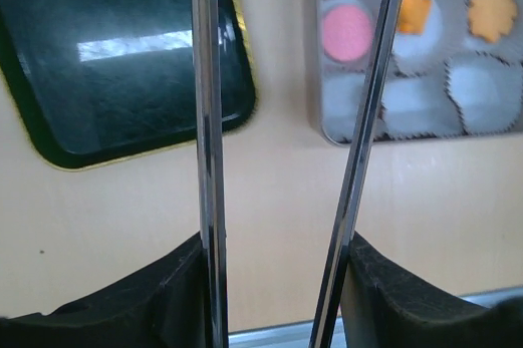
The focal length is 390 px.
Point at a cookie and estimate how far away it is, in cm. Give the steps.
Location: (346, 29)
Edges: (348, 4), (348, 61)
Apparent size = 61 - 4 = 57 px
Real size ≈ 4.2 cm
Distance = focal length × real size / apparent size = 390 × 4.2 / 57 = 28.7 cm
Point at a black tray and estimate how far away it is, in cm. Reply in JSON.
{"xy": [111, 53], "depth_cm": 30.5}
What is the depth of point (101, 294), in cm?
8.5
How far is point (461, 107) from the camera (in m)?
0.324
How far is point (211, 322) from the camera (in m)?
0.124
